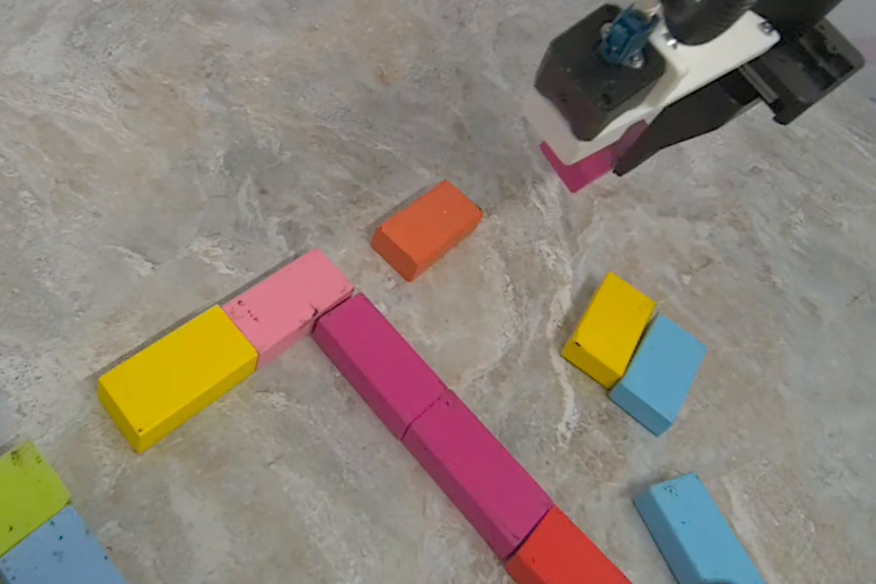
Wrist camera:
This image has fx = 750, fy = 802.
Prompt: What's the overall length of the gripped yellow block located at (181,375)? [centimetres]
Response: 6.2 centimeters

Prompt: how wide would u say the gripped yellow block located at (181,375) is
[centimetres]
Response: 3.4 centimeters

